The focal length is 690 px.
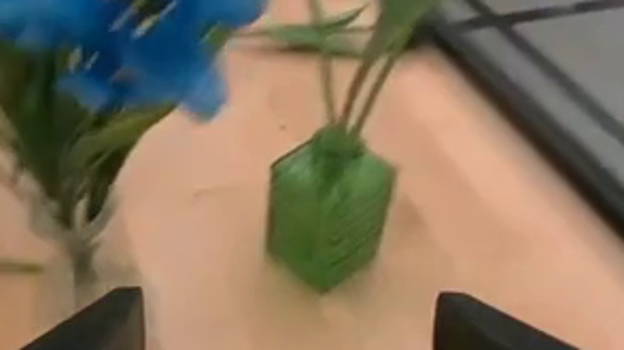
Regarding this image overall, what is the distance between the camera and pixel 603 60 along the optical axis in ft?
7.770

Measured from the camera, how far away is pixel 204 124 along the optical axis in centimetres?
51.3

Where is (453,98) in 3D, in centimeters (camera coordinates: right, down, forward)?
(10.9, -6.0, 56.3)

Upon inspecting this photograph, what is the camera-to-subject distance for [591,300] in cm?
42.2

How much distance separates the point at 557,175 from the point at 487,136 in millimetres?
57

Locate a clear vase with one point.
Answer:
(79,249)

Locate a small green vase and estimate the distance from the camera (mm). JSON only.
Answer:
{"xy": [327, 206], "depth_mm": 364}

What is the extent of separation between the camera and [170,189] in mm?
456

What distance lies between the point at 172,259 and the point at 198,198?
0.057 meters

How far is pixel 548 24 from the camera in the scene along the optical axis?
2.507 m

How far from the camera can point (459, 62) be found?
1.936 ft

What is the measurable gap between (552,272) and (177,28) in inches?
14.82

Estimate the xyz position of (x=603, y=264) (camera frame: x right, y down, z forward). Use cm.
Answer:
(17.8, 5.6, 44.3)

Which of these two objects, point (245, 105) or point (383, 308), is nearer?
point (383, 308)

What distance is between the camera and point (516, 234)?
1.496ft

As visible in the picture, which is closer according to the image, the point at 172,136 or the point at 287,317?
the point at 287,317

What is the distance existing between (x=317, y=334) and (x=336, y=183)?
0.283ft

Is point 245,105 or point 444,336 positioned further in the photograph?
point 245,105

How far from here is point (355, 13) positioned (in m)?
0.639
